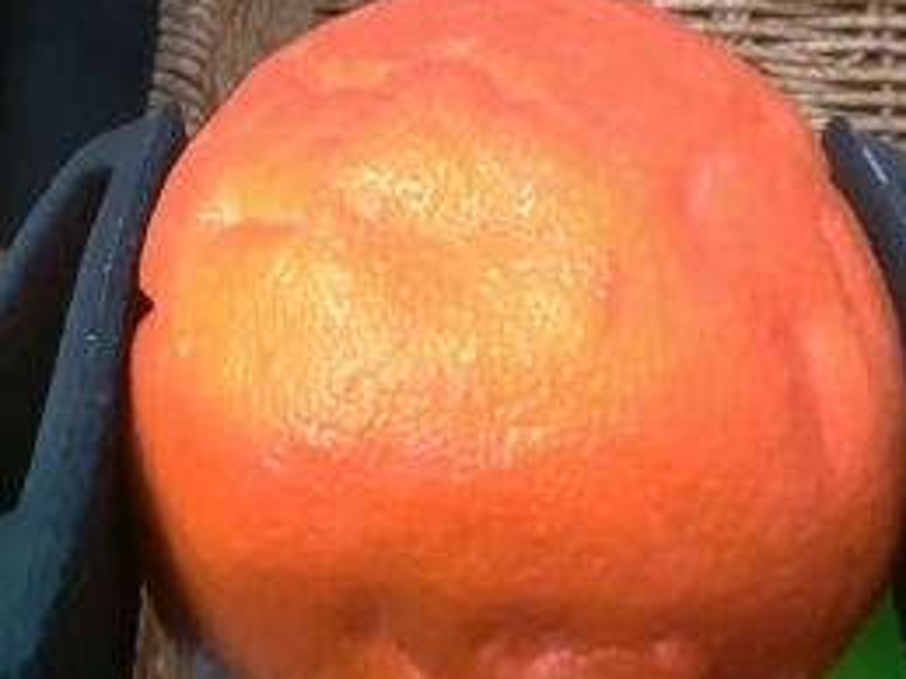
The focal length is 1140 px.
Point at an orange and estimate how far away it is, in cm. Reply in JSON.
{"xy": [526, 400], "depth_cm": 7.5}
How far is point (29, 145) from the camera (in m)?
0.248
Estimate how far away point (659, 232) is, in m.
0.082
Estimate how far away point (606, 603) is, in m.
0.076
